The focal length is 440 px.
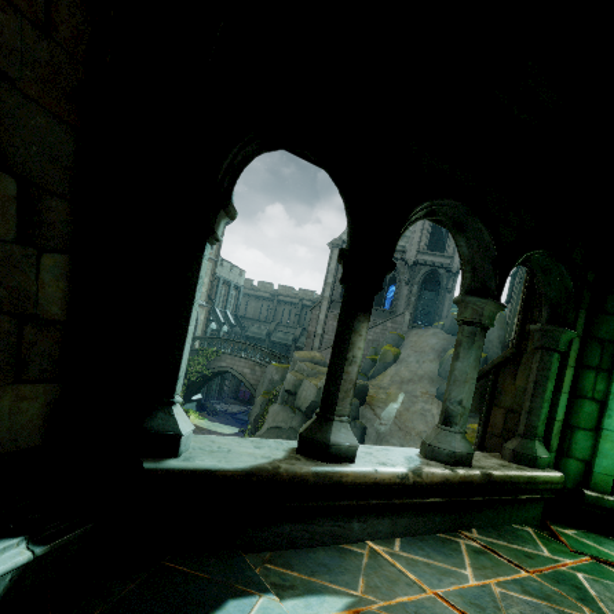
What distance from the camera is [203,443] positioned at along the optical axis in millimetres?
2902

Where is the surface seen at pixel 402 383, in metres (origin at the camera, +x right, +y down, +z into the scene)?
(6.49, 5.27, 29.21)

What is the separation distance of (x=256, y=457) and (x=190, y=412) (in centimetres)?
3992

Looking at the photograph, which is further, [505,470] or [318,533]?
[505,470]

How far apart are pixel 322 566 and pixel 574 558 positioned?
2562 mm

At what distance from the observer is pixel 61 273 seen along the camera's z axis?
2374 millimetres

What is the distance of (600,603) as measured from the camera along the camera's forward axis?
2948 millimetres

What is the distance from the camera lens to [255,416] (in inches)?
1306

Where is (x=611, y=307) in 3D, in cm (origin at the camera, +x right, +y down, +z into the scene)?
(339, 2, 479)

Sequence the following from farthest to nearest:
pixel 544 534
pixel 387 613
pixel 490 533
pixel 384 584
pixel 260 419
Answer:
pixel 260 419
pixel 544 534
pixel 490 533
pixel 384 584
pixel 387 613

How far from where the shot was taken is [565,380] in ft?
15.4

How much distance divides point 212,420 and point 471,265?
40645 millimetres

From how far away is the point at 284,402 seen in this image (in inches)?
1148

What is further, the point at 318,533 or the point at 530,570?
the point at 530,570

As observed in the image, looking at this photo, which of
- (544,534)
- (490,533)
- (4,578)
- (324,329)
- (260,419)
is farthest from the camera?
(324,329)

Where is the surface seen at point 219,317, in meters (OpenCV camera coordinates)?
(-9.84, 1.41, 50.44)

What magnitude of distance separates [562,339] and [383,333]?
3237cm

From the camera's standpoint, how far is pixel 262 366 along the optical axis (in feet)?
125

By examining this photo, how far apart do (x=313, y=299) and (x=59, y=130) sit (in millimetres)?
57794

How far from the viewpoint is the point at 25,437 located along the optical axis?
2.19 meters

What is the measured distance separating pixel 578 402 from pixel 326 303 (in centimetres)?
3540

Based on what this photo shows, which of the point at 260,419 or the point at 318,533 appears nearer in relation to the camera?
the point at 318,533

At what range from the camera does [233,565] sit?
8.26 feet
